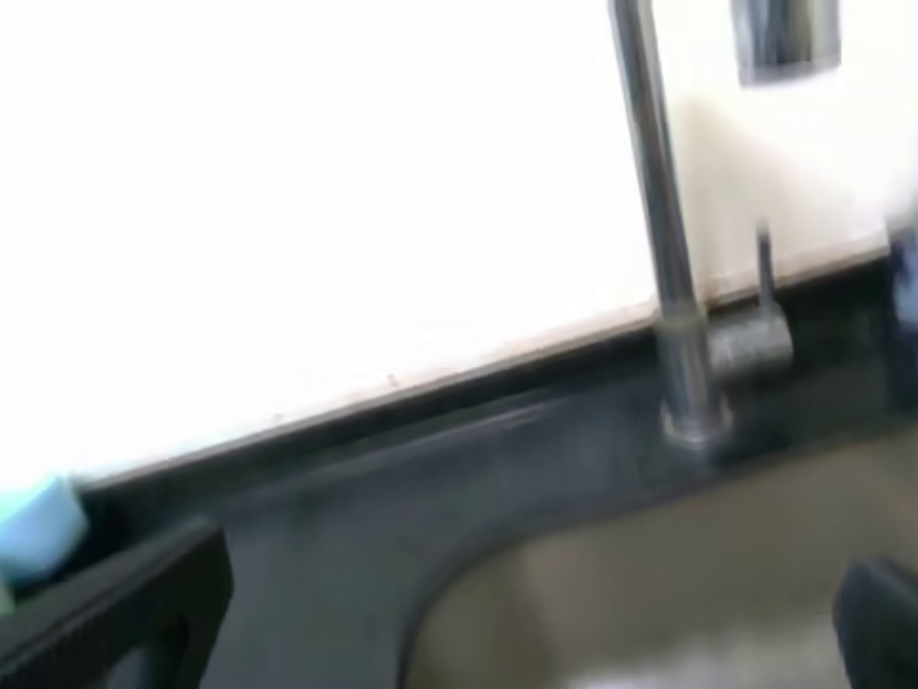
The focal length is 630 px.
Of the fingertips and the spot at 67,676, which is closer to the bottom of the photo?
The spot at 67,676.
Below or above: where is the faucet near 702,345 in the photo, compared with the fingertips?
Above.
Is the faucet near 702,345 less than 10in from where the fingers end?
No.
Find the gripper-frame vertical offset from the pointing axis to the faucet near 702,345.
Down by 4.8in.
